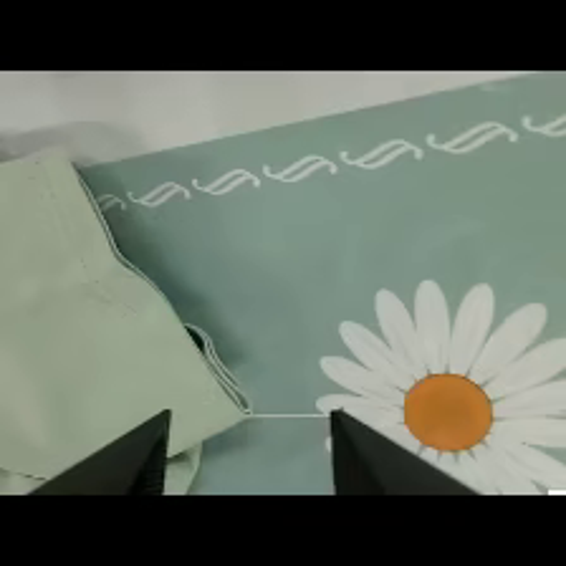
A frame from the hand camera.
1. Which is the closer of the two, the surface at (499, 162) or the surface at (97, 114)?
the surface at (499, 162)
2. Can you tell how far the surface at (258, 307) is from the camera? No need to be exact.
11 inches
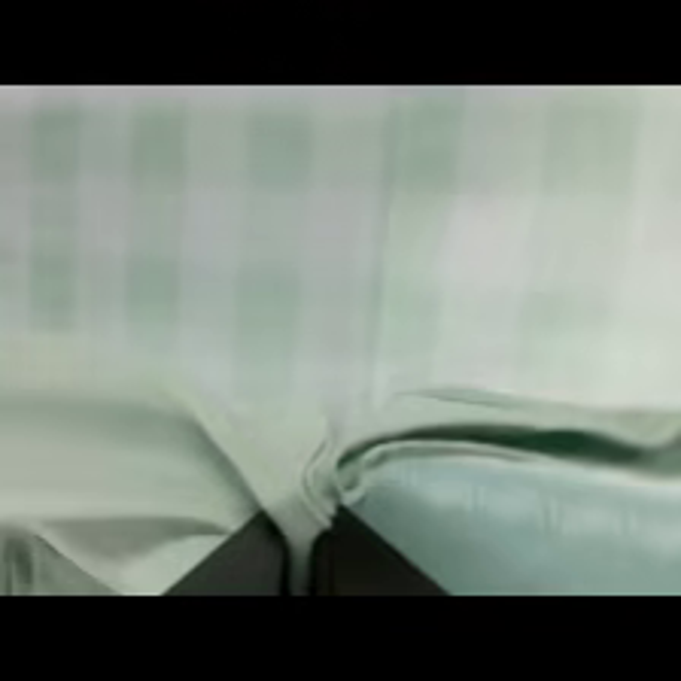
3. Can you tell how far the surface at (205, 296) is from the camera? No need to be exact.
16 inches
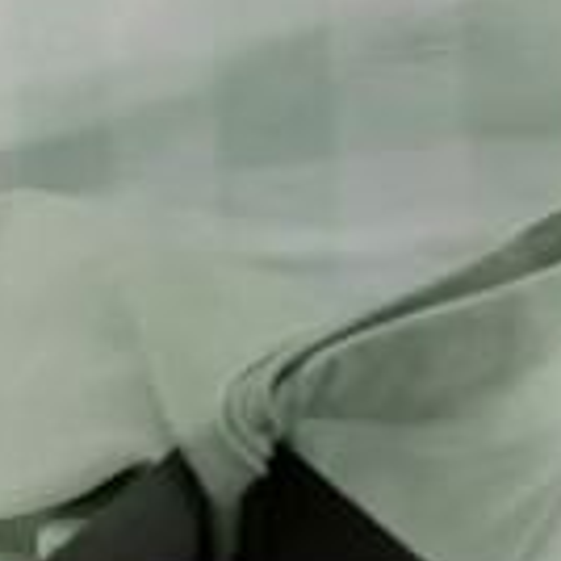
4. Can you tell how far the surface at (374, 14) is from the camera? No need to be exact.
11 inches
